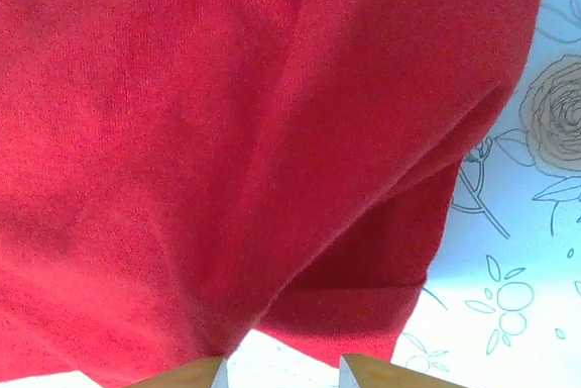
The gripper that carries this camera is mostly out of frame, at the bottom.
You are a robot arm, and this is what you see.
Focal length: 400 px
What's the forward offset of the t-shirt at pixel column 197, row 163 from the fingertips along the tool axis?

33 millimetres along the approach axis.

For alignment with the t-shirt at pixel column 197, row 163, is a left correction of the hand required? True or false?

True

